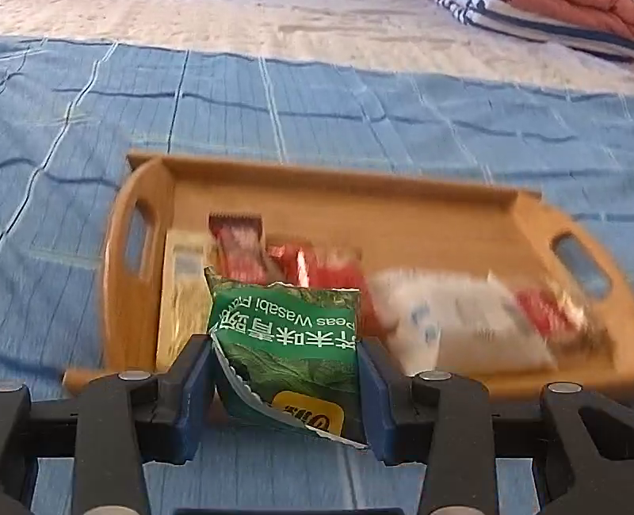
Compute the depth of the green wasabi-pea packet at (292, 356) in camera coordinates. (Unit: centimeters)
14.6 cm

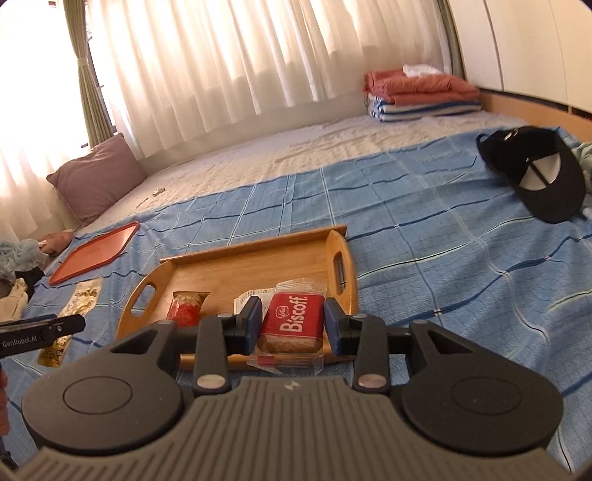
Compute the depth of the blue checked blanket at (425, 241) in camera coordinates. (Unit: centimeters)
39.1 cm

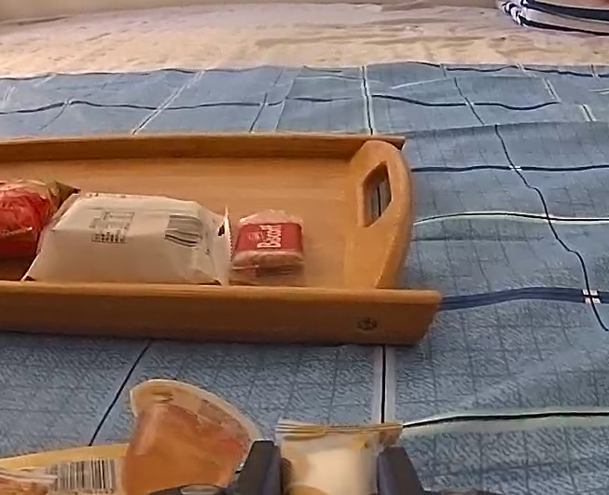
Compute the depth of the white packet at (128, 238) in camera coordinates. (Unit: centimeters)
33.4 cm

